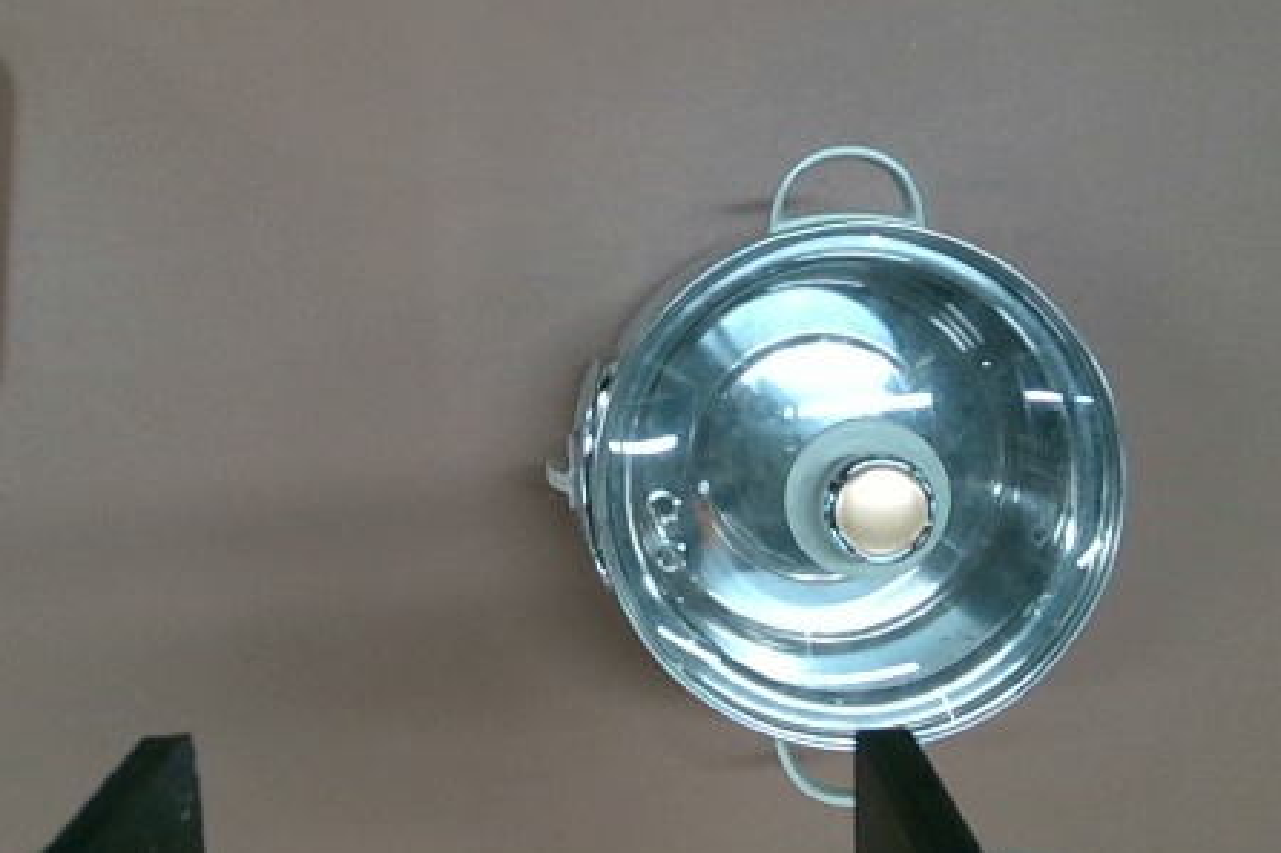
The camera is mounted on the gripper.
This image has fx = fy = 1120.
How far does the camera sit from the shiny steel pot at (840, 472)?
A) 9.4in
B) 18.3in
B)
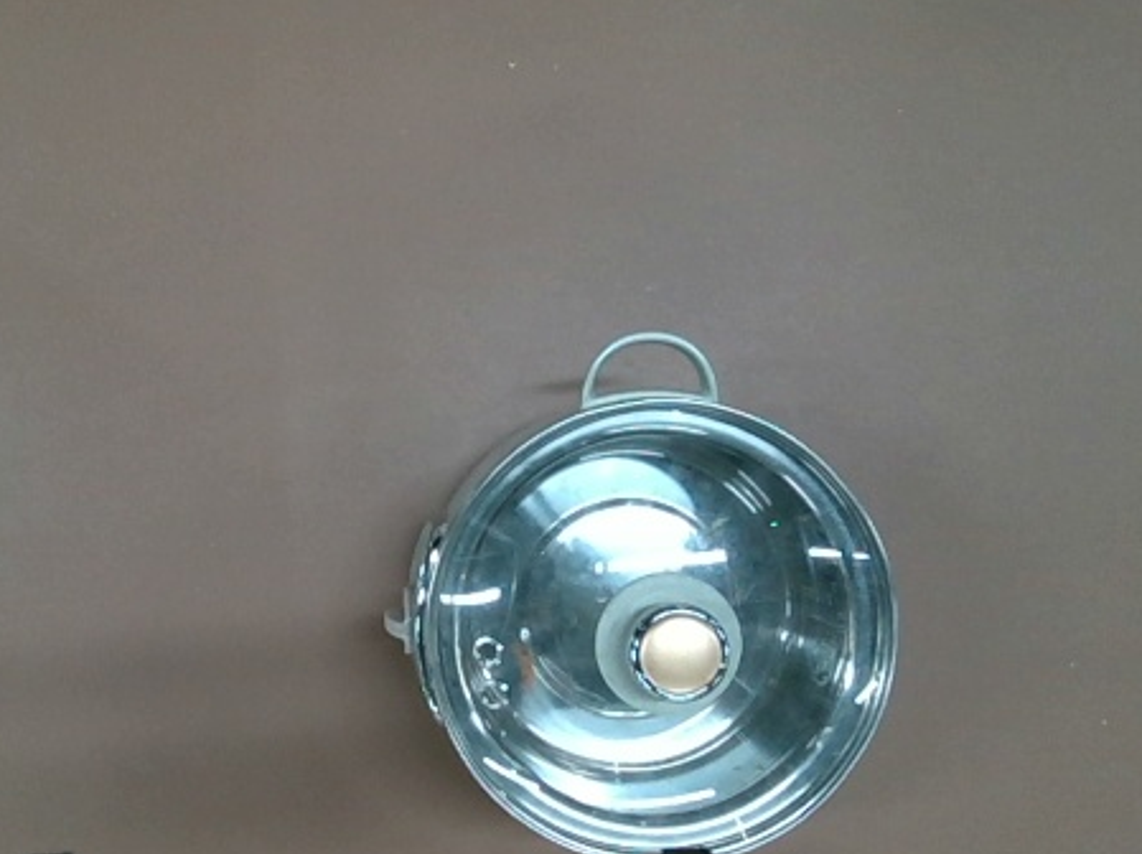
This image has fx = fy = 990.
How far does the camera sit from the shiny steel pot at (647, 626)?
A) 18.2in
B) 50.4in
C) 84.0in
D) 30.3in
A)
